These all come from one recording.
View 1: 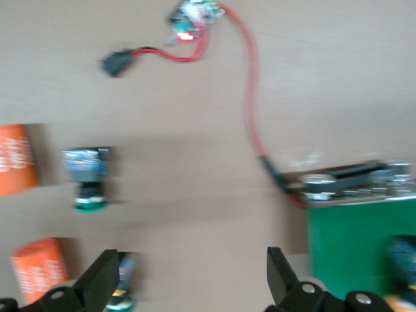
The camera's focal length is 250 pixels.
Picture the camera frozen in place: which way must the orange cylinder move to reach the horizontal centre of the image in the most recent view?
right

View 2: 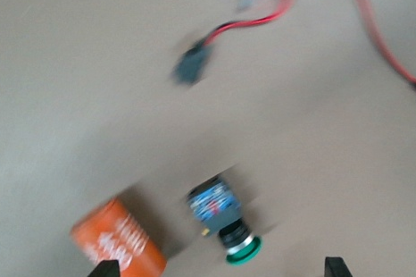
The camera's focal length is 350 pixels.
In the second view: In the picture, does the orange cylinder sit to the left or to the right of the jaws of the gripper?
left

